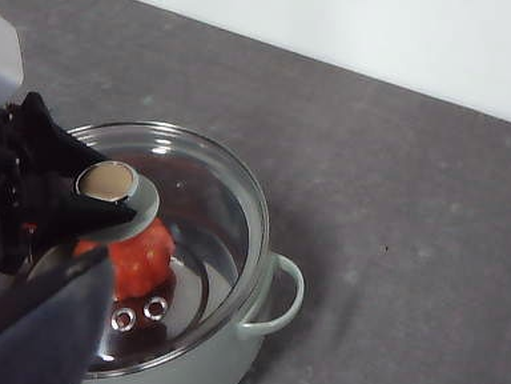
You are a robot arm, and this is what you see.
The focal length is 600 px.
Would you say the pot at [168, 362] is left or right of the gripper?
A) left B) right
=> A) left
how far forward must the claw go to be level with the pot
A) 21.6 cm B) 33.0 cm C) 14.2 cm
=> A) 21.6 cm
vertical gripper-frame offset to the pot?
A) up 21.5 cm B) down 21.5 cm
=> B) down 21.5 cm
